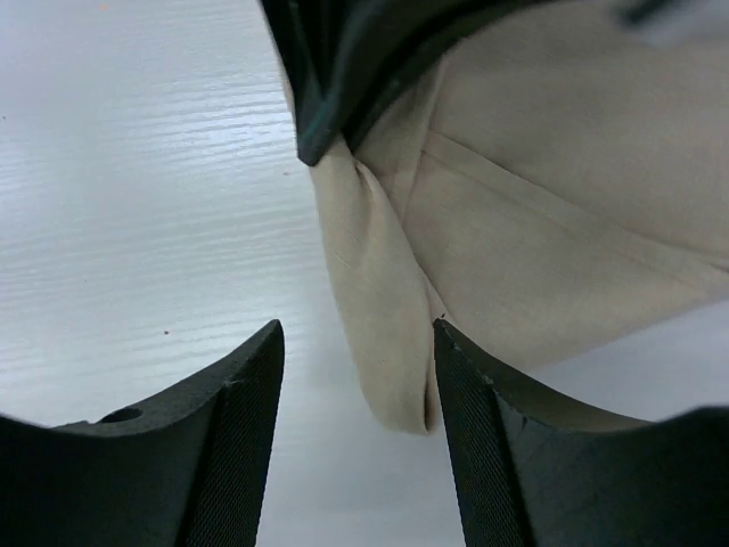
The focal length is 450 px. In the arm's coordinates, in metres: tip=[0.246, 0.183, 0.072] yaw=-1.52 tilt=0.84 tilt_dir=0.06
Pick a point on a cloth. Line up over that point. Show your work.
Cloth: at (535, 199)
Spot straight below the gripper: (358, 319)
Offset right in the image ~ 0.083 m
Offset up in the image ~ 0.054 m
Image right, in the arm's axes = (cos(yaw), sin(yaw)) = (cos(-1.52), sin(-1.52)) = (0.051, -0.999)
Image up, in the arm's axes = (-sin(yaw), cos(yaw)) = (0.999, 0.051)
Move = offset right * image right + offset up * image up = 0.083 * (0.051, -0.999) + 0.054 * (0.999, 0.051) = (0.058, -0.080) m
Goal = tip + move = (0.246, 0.183) + (0.058, -0.080) = (0.304, 0.103) m
Distance to move = sqrt(0.058**2 + (-0.080)**2) = 0.099 m
Lined up before moving (within 0.02 m)? 0.099 >= 0.02, so no
